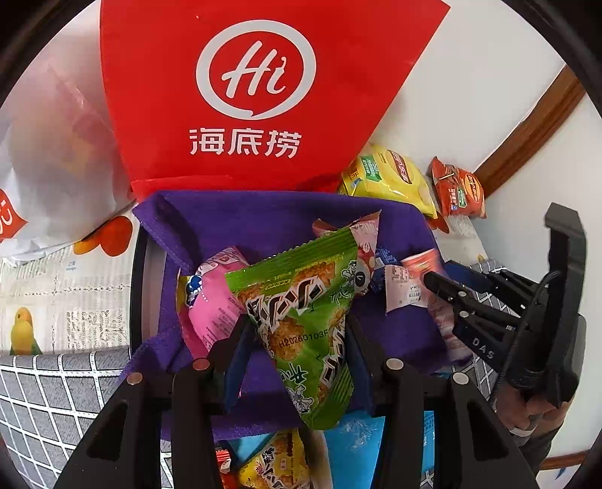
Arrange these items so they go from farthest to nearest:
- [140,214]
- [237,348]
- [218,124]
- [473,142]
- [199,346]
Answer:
[473,142] > [140,214] > [218,124] > [199,346] > [237,348]

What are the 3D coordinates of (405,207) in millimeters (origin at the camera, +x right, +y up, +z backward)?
(145, 73, -281)

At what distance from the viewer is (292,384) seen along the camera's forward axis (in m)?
0.101

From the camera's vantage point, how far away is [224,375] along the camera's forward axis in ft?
0.238

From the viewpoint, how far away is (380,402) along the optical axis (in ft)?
0.206

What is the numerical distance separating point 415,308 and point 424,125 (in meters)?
0.303

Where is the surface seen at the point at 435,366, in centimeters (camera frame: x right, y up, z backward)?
(14.0, -10.7, -18.6)

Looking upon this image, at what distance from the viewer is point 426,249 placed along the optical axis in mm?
273

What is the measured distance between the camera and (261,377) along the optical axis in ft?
0.568

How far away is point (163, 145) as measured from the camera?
5.97 inches

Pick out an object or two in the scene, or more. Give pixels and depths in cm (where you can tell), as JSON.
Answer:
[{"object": "green snack packet", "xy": [305, 315], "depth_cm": 9.9}, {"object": "pink packet", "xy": [213, 293], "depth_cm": 13.6}, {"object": "purple cloth", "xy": [263, 219], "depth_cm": 23.4}, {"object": "white plastic bag", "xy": [49, 158]}]

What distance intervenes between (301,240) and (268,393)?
6.05 inches

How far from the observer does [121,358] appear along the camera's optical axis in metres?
0.140

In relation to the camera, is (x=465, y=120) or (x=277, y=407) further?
(x=465, y=120)

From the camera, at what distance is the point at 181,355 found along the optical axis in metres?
0.161

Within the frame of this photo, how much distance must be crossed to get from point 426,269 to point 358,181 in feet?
0.438

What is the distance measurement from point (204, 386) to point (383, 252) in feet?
0.759

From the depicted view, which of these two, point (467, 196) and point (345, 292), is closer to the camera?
point (345, 292)
